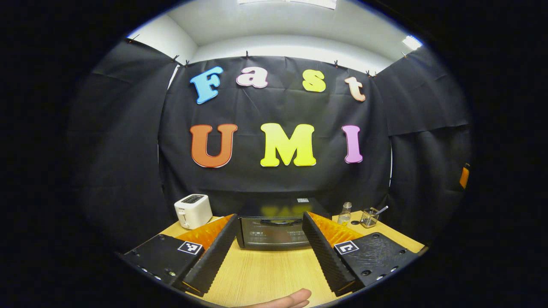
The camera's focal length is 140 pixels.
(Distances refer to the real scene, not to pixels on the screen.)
Operator: What's the spatial distance between the spot at pixel (341,229) and the spot at pixel (186,201)? Answer in a sentence.
Robot: That's roughly 67.4 centimeters.
Operator: What's the spatial distance between the spot at pixel (198,169) and the spot at pixel (331,77)? Answer in a sentence.
Robot: That's roughly 123.8 centimeters.
Operator: What's the spatial distance between the spot at pixel (367,164) and the spot at pixel (173,168)? Answer in a sentence.
Robot: That's roughly 131.3 centimeters.
